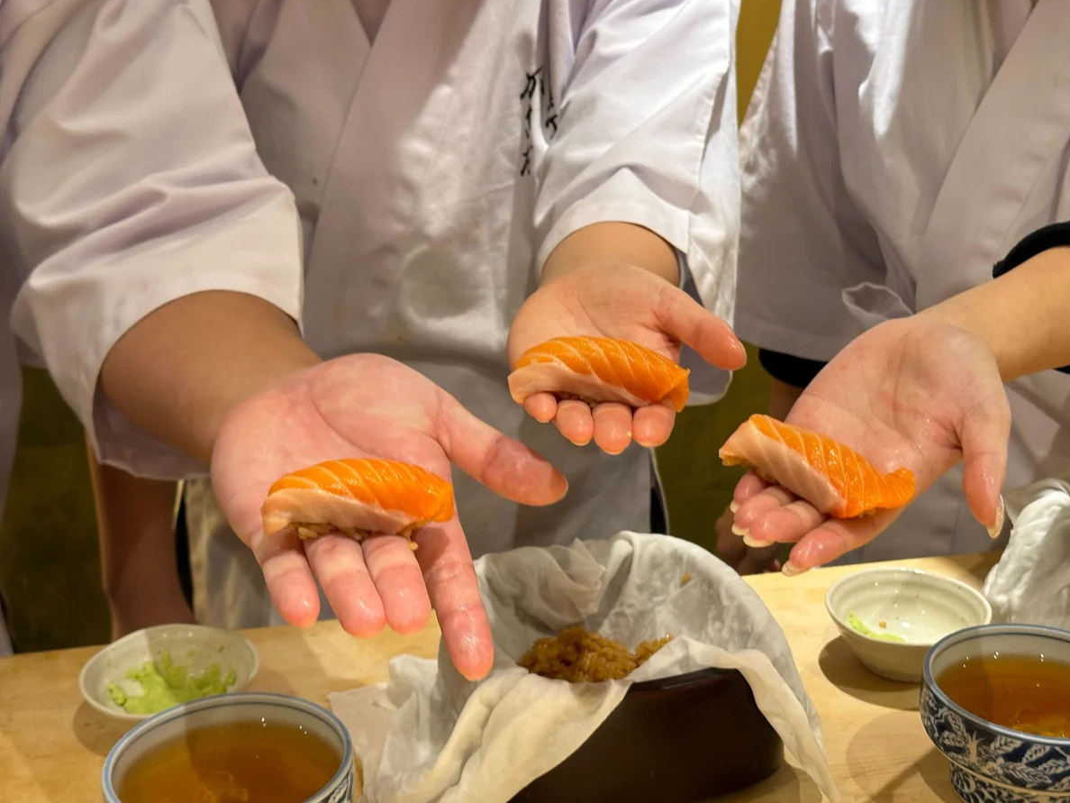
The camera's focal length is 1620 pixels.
the small white ceramic dish at (152, 650) len: 3.5 inches
the salmon nigiri sushi at (817, 469) span: 3.2 inches
estimated depth of the white cloth napkin at (538, 716): 27.3 inches
the salmon nigiri sushi at (817, 469) breadth: 1.1 inches
sensor-to-dark brown ceramic bowl at (659, 752) distance: 27.9 inches
